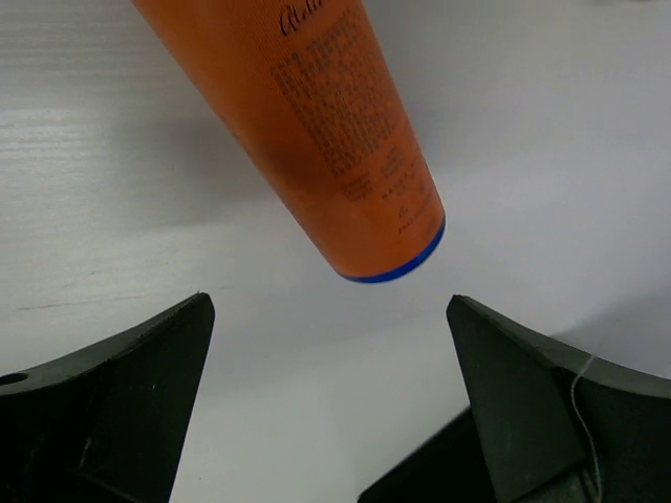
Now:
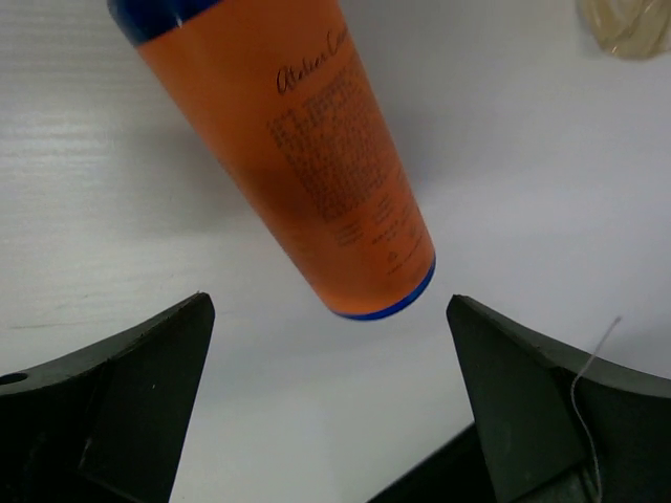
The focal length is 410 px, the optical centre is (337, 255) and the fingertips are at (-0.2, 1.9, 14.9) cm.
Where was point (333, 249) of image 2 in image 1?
[343, 206]
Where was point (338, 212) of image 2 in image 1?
[346, 164]
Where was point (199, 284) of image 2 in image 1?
[201, 272]
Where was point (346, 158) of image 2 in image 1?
[354, 106]
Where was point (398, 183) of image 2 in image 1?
[406, 136]
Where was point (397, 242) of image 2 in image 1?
[407, 197]
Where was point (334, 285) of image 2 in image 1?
[343, 245]
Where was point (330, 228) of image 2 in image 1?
[339, 183]
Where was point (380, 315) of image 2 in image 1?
[389, 277]
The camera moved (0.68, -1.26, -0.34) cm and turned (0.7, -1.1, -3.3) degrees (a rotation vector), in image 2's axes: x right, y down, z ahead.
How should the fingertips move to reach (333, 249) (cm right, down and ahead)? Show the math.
Match in image 1: (343, 206)
Lens distortion: small
With the camera's turn undone = (343, 206) rotated by (-0.7, 1.1, 3.3) degrees = (354, 212)
Parallax in y = 212 - 249 = -37 px
Pixels from centre = 212 - 255 = -43 px
Depth = (focal length * move down - pixels from centre * move ahead) / parallax = (410 * (-1.26) - (-43) * (-0.34)) / (-37) = (-516.6 - 14.62) / (-37) = -531.22 / (-37) = 14.4 cm
Right of the camera = (x - centre x) * depth / focal length = (333 - 337) * 14.4 / 410 = -0.1 cm
Down from the camera = (y - centre y) * depth / focal length = (249 - 255) * 14.4 / 410 = -0.2 cm
Offset = (right, down, depth) - fingertips = (-0.1, -0.2, 14.4) - (-0.2, 1.9, 14.9) = (0.1, -2.1, -0.5) cm
Is that point where the fingertips would close? maybe
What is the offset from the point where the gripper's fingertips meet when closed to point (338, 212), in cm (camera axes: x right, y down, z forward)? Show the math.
Match in image 1: (346, 164)
Lens distortion: small
With the camera's turn undone = (346, 164) rotated by (-0.7, 1.1, 3.3) degrees = (359, 170)
Parallax in y = 170 - 212 = -42 px
Pixels from centre = 170 - 255 = -85 px
Depth = (focal length * move down - pixels from centre * move ahead) / parallax = (410 * (-1.26) - (-85) * (-0.34)) / (-42) = (-516.6 - 28.9) / (-42) = -545.5 / (-42) = 13.0 cm
Right of the camera = (x - centre x) * depth / focal length = (338 - 337) * 13.0 / 410 = 0.0 cm
Down from the camera = (y - centre y) * depth / focal length = (212 - 255) * 13.0 / 410 = -1.4 cm
Offset = (right, down, depth) - fingertips = (0.0, -1.4, 13.0) - (-0.2, 1.9, 14.9) = (0.2, -3.3, -1.9) cm
Is that point where the fingertips would close? no
